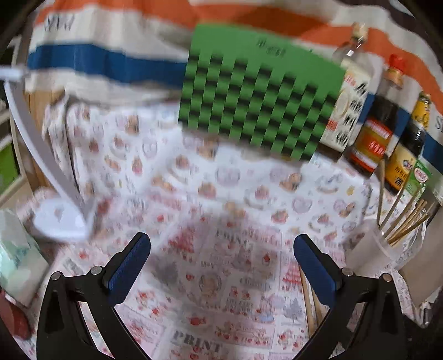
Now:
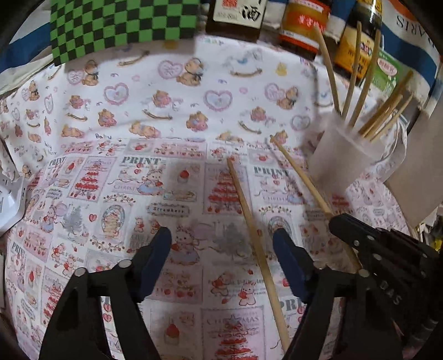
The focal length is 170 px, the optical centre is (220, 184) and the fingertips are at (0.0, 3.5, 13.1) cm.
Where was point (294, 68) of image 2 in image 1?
[358, 189]
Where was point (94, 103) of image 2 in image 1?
[201, 173]
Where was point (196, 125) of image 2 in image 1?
[278, 220]
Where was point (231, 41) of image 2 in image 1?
[326, 164]
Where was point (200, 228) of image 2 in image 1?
[276, 300]
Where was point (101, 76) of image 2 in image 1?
[219, 156]
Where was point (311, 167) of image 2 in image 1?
[348, 261]
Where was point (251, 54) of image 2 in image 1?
[336, 177]
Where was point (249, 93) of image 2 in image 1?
[323, 204]
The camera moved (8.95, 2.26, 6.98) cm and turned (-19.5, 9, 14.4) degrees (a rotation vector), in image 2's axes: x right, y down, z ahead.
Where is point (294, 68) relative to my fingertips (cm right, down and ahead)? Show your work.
Match in image 1: (358, 189)
Lens distortion: too large to triangulate
Depth by eye ≈ 16.1 cm
Right of the camera ≈ 9.2 cm
Down from the camera ≈ -14.5 cm
From the fingertips = (right, down, depth) - fingertips = (9.2, -14.5, 16.1) - (0.0, 3.5, 13.1) = (9.2, -18.0, 3.0) cm
Is that point where the fingertips would close? no
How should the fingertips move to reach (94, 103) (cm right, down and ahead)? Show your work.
Match in image 1: (201, 173)
Lens distortion: too large to triangulate
Depth by eye ≈ 16.3 cm
Right of the camera ≈ -17.1 cm
Down from the camera ≈ -11.1 cm
From the fingertips = (right, down, depth) - fingertips = (-17.1, -11.1, 16.3) - (0.0, 3.5, 13.1) = (-17.1, -14.6, 3.2) cm
Is that point where the fingertips would close? no
